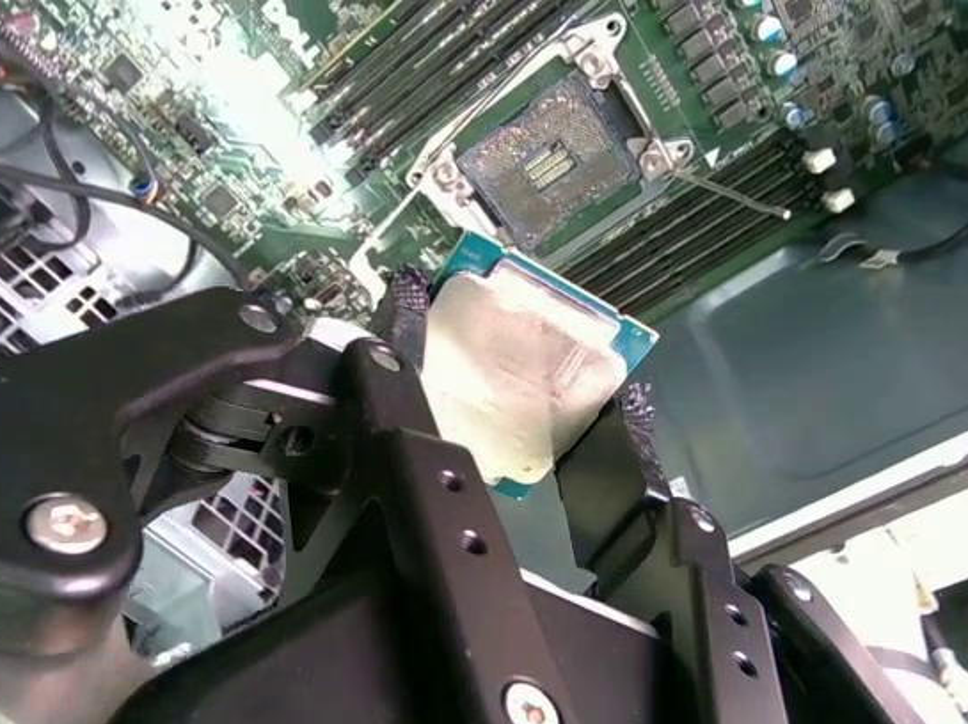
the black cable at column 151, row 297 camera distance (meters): 0.343
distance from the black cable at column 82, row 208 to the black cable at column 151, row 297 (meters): 0.058
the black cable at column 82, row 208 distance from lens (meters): 0.293
